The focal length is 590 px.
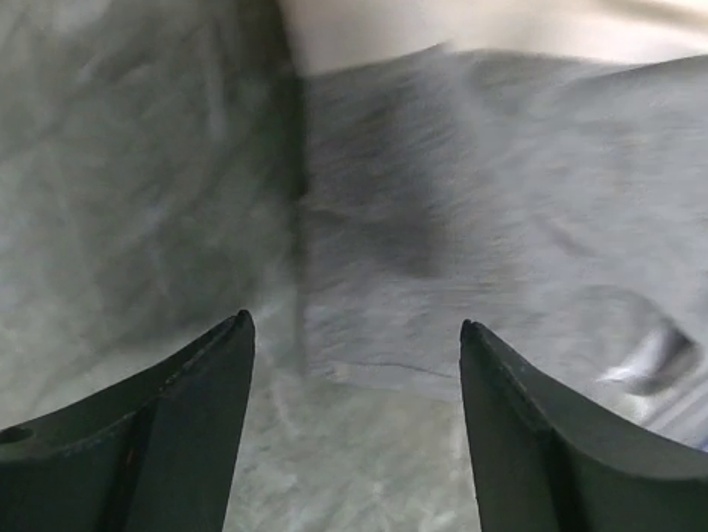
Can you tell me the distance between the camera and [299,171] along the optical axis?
0.483ft

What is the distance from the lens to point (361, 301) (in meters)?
0.177

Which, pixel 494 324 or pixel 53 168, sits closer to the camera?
pixel 53 168

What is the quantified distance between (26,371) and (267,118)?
0.082 meters

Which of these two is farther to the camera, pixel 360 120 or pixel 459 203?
pixel 459 203

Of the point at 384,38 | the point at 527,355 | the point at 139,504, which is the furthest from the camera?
the point at 527,355

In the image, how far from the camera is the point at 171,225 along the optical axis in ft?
0.458

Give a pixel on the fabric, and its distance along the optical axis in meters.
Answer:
(533, 227), 0.194 meters

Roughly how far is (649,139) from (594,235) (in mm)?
38

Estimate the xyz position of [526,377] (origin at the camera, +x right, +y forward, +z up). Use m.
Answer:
(0.030, 0.103, -0.020)

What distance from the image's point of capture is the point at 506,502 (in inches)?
3.80

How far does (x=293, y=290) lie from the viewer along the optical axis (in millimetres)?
164

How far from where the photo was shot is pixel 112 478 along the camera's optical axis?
0.248 ft

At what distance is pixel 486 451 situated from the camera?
0.114m

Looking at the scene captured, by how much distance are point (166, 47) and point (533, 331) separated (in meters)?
0.162

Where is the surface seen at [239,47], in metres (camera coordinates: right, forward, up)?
(-0.024, 0.127, 0.047)

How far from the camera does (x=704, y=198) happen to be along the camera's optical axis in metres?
0.231

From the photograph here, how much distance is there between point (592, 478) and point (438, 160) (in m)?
0.118
